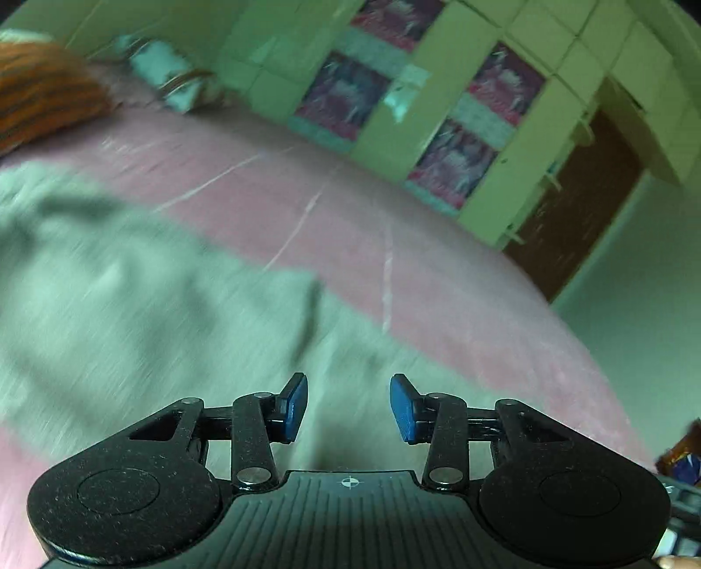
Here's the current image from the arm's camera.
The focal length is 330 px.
At what distance from the camera does the pink bed sheet seen at [394, 245] appear in cm?
51.4
Depth of the brown door seen at [583, 201] from the viewer in cm?
229.5
Which is closer to where the photo was taken from, the surface at [355, 299] or the surface at [571, 86]?
surface at [355, 299]
how far away is the pink bed sheet seen at [394, 245] from the surface at [571, 86]
[cm]
212.0
Depth reading at the surface at [496, 308] in cm?
55.8
quick check: the surface at [355, 117] or the surface at [239, 298] closer to cam?
surface at [239, 298]
Depth estimate for the surface at [184, 292], please. [cm]
18.9
Give me the depth of the surface at [212, 212]. [cm]
31.2
